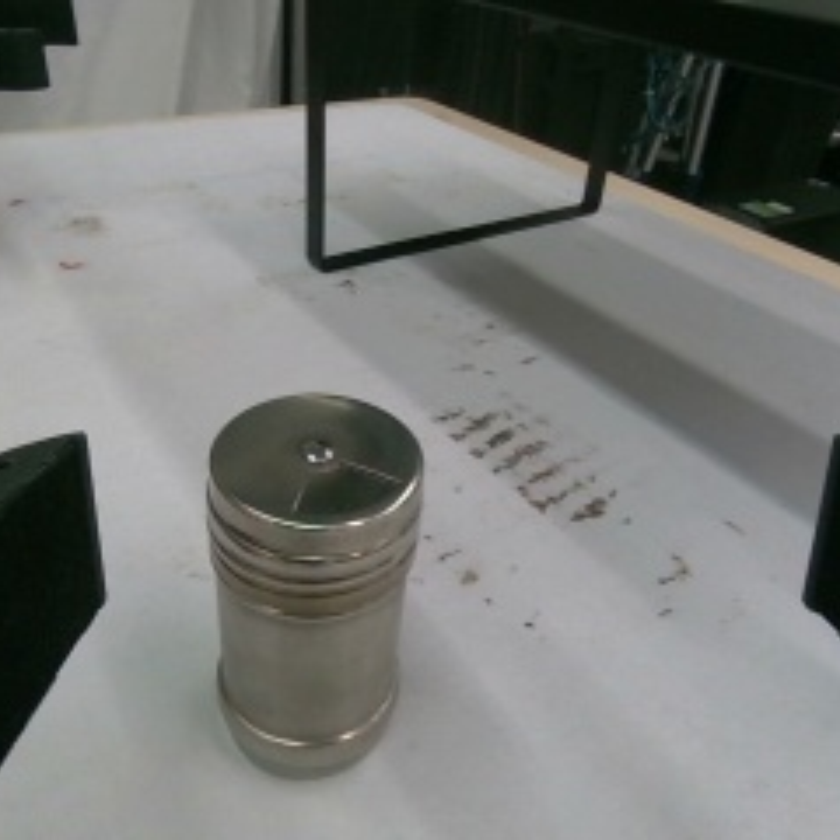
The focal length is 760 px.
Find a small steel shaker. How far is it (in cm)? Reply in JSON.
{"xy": [316, 456], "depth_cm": 14.3}
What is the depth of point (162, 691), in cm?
18.9
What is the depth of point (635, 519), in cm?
25.2
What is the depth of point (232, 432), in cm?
14.9
